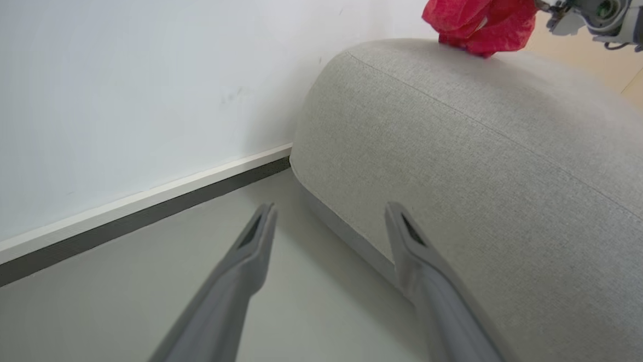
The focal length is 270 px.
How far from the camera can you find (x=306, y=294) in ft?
1.400

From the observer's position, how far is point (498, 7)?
0.334 m

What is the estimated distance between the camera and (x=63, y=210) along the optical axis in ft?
1.122

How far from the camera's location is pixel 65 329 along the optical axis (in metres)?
0.310

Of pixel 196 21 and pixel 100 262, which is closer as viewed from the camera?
pixel 196 21

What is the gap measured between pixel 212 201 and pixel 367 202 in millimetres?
317

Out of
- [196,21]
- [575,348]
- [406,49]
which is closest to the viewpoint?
[575,348]

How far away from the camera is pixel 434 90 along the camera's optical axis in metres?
0.315

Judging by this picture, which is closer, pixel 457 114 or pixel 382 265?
pixel 457 114

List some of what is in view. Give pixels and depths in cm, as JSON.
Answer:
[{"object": "sofa", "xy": [466, 173], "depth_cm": 28.4}, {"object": "floor", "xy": [139, 320], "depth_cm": 34.0}]

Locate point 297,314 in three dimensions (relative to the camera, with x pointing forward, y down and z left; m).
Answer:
(0.399, 0.204, 0.035)

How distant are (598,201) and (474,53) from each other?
26.4 cm

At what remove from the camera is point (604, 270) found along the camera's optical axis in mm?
227

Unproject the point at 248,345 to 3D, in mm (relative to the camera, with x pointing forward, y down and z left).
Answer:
(348, 222, 98)

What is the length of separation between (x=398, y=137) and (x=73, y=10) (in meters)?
0.356

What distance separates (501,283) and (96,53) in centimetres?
50.5

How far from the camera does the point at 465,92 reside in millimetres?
310

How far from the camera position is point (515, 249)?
0.266m
